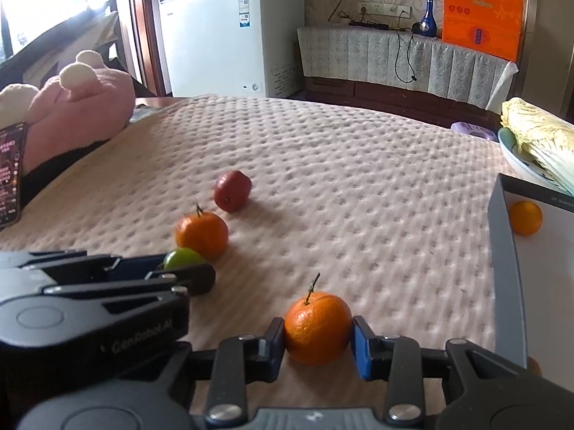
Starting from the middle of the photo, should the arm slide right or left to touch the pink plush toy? left
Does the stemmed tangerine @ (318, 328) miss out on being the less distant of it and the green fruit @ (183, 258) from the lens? no
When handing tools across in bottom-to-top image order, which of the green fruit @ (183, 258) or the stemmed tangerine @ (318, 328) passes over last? the green fruit
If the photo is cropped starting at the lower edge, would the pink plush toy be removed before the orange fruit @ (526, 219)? no
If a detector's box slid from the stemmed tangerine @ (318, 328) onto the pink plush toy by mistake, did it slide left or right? left
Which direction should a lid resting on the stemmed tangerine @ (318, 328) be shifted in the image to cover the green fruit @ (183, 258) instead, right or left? left
